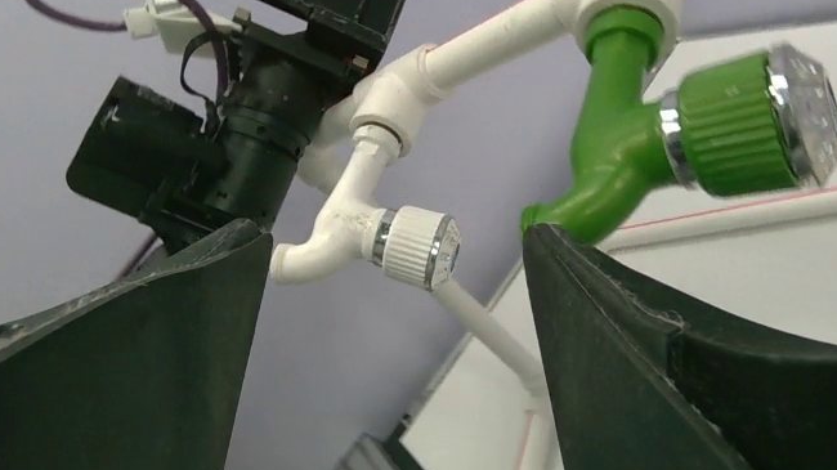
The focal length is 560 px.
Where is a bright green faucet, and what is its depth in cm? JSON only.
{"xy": [739, 135], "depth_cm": 13.6}
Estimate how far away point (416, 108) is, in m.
0.316
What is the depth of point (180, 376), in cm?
9.1
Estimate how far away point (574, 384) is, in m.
0.107
